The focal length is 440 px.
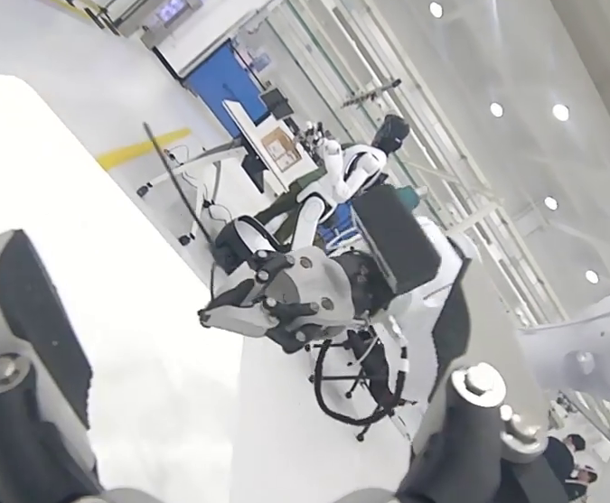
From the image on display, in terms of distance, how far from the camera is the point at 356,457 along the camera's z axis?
301.7cm

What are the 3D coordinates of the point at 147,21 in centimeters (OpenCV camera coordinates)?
(-183.2, -272.5, 479.6)

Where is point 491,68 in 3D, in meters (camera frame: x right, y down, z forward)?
(2.123, -2.105, 5.150)

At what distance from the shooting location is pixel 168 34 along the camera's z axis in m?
4.99

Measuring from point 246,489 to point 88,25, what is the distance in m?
4.29

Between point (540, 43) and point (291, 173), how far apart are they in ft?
12.15

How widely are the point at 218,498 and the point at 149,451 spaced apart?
107 millimetres

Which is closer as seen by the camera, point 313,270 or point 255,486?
point 313,270

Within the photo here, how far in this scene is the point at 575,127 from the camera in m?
5.16

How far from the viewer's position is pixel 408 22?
5262 mm

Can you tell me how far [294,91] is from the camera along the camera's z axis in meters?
5.75

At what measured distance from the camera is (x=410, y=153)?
5979 mm

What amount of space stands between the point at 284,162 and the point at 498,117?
12.454 feet

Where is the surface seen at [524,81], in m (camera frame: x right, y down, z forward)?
(2.454, -1.911, 5.078)

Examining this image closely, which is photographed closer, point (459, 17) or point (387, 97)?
point (459, 17)

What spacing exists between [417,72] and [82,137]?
4.30 m

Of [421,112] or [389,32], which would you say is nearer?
[389,32]

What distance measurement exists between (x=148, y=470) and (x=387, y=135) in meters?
2.57

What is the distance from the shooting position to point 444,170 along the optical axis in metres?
5.91

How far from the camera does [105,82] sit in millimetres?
3368

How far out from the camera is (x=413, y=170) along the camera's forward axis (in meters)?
6.02

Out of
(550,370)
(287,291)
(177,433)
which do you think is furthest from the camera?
(550,370)

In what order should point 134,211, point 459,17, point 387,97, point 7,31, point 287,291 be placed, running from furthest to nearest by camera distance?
point 387,97
point 459,17
point 7,31
point 134,211
point 287,291
